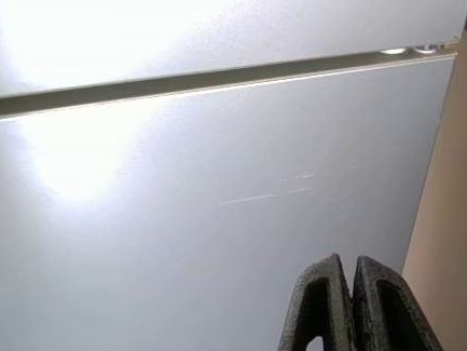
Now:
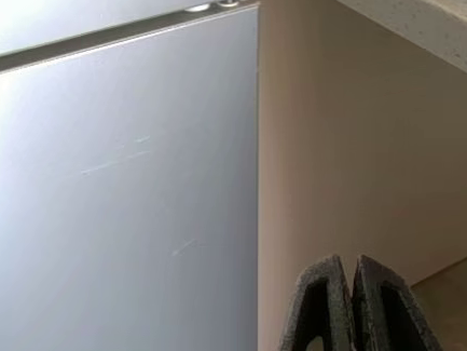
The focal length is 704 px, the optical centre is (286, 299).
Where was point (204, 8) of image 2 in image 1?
[399, 51]
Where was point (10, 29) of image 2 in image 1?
[201, 50]
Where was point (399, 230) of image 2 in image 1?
out of view
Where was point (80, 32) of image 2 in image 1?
[269, 62]
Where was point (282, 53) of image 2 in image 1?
[462, 103]
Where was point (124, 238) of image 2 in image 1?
[265, 270]
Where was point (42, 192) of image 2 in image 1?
[196, 214]
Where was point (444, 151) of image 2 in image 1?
out of view
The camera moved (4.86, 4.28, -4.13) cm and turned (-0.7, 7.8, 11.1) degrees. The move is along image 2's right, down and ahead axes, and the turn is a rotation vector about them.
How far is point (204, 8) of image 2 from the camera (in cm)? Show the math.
Match in image 1: (399, 51)
Lens distortion: small
Without the rotation = (399, 51) rotated by (0.7, -7.8, -11.1) degrees = (253, 35)
Disparity in x = 253 - 204 = 49 px
Pixels from centre = 253 - 286 = -33 px
Depth = (focal length × move right - pixels from centre × move ahead) / disparity = (704 × 4.86 - (-33) × (-4.13)) / 49 = (3421.44 - 136.29) / 49 = 3285.15 / 49 = 67.0 cm
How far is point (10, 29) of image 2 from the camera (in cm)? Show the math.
Match in image 1: (201, 50)
Lens distortion: small
Without the rotation = (201, 50) rotated by (0.7, -7.8, -11.1) degrees = (52, 64)
Disparity in x = 52 - 10 = 42 px
Pixels from centre = 52 - 286 = -234 px
Depth = (focal length × move right - pixels from centre × move ahead) / disparity = (704 × 4.86 - (-234) × (-4.13)) / 42 = (3421.44 - 966.42) / 42 = 2455.02 / 42 = 58.5 cm
